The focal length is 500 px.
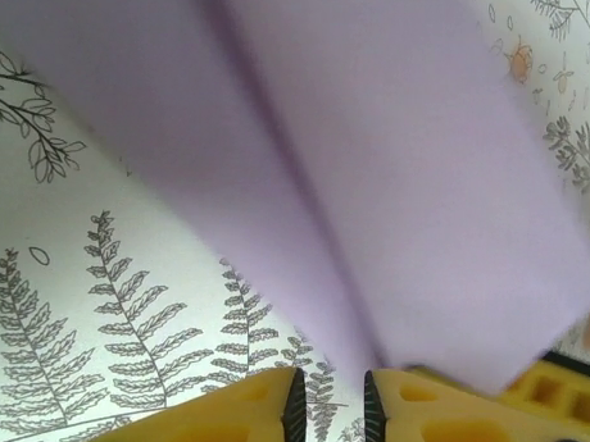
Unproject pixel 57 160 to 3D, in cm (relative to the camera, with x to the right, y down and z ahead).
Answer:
(-5.0, -1.3, 10.8)

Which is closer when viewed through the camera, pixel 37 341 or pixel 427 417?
pixel 427 417

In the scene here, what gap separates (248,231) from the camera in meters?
0.138

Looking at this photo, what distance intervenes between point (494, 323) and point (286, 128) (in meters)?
0.084

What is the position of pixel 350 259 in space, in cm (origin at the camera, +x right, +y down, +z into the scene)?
(1.7, 1.1, 15.0)

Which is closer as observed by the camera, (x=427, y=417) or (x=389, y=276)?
(x=427, y=417)

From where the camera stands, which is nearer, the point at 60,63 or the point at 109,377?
the point at 60,63

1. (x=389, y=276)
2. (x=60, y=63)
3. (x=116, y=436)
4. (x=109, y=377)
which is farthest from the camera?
(x=389, y=276)

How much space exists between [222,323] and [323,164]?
0.175 feet

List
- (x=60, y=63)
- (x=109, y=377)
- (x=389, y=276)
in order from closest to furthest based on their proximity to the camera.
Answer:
(x=60, y=63)
(x=109, y=377)
(x=389, y=276)

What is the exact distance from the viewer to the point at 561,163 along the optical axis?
0.266 m

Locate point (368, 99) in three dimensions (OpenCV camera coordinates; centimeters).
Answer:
(2.0, -3.2, 13.0)

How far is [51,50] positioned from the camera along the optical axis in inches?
4.00

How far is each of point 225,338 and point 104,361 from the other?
3.4 cm

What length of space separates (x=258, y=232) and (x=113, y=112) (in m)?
0.049

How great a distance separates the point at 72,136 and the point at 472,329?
120mm

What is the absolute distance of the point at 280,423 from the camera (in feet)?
0.232

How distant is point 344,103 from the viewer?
0.131 meters

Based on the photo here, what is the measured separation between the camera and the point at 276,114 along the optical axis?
5.09 inches

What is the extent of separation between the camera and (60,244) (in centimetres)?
11.2

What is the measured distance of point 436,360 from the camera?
153 millimetres

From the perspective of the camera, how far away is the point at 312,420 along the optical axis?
17.7cm
